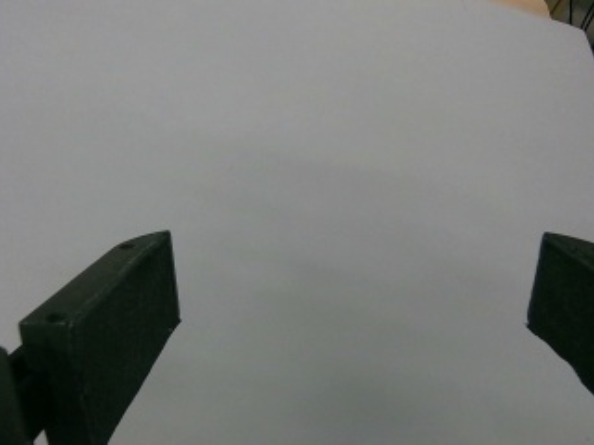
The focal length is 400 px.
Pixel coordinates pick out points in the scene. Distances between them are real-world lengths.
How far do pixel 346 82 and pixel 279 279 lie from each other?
127 millimetres

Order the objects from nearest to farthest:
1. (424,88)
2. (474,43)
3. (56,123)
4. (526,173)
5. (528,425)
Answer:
(528,425) → (56,123) → (526,173) → (424,88) → (474,43)

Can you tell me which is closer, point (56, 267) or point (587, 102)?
point (56, 267)

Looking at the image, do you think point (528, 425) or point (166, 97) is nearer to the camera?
point (528, 425)

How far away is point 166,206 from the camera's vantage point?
164mm

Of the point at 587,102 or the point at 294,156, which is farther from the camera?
the point at 587,102

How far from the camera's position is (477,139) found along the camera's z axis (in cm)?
21.2

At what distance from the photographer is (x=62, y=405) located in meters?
0.063

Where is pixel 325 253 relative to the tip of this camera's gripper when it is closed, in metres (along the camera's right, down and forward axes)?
(-0.003, 0.006, 0.050)

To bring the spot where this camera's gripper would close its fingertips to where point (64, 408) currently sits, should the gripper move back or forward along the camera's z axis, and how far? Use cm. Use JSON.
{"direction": "back", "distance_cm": 4.9}

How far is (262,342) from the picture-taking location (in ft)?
0.455

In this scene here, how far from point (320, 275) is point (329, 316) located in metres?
0.017

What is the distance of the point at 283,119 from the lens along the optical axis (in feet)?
0.657

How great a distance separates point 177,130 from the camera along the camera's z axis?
18.7 cm

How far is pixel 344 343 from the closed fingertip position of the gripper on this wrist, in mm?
47

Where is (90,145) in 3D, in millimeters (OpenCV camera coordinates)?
(-88, -33, 176)

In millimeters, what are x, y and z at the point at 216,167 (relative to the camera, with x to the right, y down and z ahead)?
(-35, -24, 178)

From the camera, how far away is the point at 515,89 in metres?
0.242

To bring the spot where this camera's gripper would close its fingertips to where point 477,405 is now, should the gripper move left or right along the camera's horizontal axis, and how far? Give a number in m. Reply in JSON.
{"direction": "right", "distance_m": 0.048}

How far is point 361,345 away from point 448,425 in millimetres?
38

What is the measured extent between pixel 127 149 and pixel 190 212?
0.143 ft

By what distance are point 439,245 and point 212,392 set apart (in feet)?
0.350

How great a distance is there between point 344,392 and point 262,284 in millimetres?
47

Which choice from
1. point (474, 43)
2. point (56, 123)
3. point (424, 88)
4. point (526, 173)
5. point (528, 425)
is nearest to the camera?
point (528, 425)

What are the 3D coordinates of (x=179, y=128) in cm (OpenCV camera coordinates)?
(-5.4, -4.3, 18.8)

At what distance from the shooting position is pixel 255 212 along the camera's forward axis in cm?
16.8

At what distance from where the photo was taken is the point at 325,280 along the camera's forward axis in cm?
15.5
